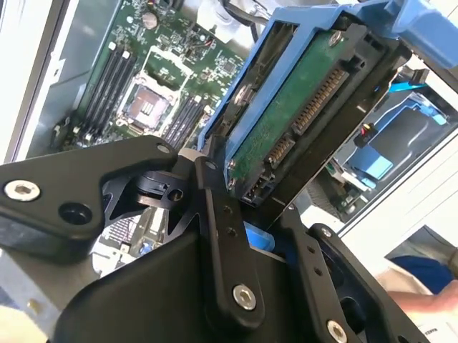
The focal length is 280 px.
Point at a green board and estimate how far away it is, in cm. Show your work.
Pixel: (312, 68)
Endpoints: (236, 179), (329, 44)
Size in the image = sqrt((329 - 236)^2 + (179 - 44)^2) = 164 px
Real size: about 6.2 cm
Depth = focal length * real size / size in the image = 280 * 6.2 / 164 = 10.6 cm
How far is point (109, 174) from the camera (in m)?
0.084
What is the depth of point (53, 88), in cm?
32.8
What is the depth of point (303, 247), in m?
0.096
